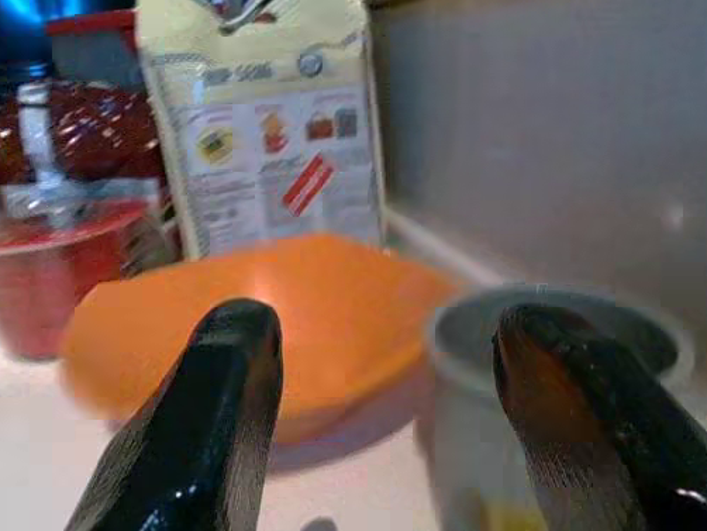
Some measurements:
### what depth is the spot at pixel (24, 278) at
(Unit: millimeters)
330 millimetres.

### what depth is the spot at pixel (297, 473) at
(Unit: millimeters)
243 millimetres.

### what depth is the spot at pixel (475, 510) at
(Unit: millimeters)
184 millimetres.

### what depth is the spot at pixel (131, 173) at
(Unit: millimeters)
419 millimetres.

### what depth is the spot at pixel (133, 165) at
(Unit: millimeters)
418 millimetres.

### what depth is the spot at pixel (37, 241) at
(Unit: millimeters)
325 millimetres.

